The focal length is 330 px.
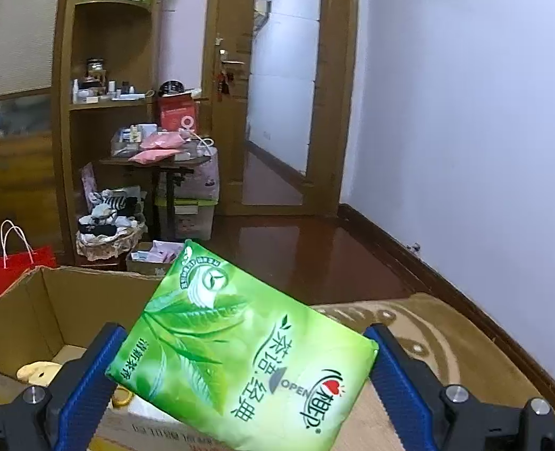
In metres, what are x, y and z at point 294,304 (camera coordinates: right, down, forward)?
(0.005, 0.024, 0.099)

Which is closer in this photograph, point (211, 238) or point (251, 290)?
point (251, 290)

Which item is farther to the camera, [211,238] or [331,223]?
[331,223]

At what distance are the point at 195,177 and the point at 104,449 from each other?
1346mm

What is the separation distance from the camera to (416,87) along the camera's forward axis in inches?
56.07

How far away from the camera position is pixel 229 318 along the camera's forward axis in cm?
9.3

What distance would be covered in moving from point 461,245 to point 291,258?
0.820 meters

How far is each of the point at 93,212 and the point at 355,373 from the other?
130.4cm

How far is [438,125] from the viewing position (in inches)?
51.68

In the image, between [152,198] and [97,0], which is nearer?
[97,0]

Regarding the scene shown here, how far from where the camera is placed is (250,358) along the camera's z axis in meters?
0.089

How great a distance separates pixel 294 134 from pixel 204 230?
84.1 centimetres

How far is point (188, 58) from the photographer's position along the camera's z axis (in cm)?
158.4

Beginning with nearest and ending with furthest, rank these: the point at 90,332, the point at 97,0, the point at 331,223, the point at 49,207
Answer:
the point at 90,332
the point at 97,0
the point at 49,207
the point at 331,223

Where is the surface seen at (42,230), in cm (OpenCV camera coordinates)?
(-103.4, 1.2, 118.2)

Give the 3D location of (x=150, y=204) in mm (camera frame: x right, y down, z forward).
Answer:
(-604, -105, 1488)

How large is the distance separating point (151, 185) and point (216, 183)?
1.040 ft

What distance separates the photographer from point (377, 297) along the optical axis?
1386 millimetres

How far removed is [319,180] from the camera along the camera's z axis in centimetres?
209.1

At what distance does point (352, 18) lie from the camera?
1.736 meters

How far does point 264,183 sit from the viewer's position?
6.748 feet

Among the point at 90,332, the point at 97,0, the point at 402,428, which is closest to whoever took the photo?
the point at 402,428

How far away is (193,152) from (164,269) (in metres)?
0.451
